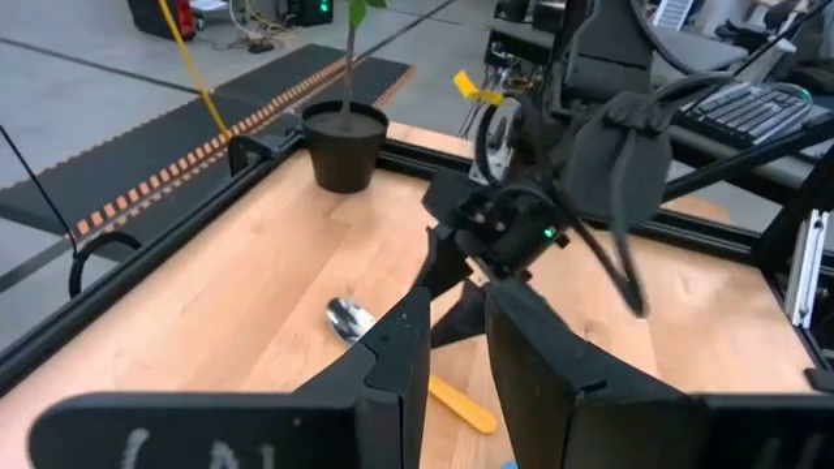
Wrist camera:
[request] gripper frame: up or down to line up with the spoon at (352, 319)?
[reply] down
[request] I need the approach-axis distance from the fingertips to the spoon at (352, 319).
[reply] 25.6 cm
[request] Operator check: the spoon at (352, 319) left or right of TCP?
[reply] left
